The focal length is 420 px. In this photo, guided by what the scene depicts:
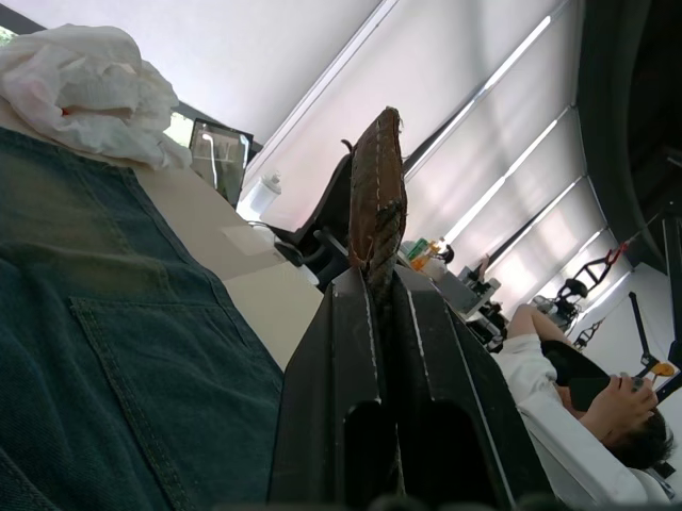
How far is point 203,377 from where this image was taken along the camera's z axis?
12.00 inches

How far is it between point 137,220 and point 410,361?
0.419 metres

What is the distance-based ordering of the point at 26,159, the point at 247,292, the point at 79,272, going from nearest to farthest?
the point at 79,272 < the point at 26,159 < the point at 247,292

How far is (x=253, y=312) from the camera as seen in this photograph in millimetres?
457

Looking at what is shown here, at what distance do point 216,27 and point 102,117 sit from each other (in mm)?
636

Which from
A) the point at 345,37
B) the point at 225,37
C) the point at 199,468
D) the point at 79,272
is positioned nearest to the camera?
the point at 199,468

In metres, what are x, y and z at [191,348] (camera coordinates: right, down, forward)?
(-0.116, 0.074, 0.321)

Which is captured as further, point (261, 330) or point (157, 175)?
point (157, 175)

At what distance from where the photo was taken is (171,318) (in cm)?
33.2

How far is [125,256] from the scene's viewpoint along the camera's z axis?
1.143 feet

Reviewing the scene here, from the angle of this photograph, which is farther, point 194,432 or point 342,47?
point 342,47

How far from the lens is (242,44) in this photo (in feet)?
3.537

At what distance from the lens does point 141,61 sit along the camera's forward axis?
481 millimetres

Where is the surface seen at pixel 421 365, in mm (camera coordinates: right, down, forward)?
(12, 17, 63)

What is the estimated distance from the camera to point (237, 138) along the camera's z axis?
1047mm

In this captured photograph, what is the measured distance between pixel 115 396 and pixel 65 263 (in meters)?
0.111

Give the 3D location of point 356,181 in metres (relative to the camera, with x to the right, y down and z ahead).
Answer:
(0.004, -0.017, 0.099)

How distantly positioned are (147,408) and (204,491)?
0.194ft

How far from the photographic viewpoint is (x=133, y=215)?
0.419 m

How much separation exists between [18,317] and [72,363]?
0.039 meters

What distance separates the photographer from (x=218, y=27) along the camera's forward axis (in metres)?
0.976

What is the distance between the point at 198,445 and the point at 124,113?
0.395 metres

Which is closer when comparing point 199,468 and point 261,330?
point 199,468
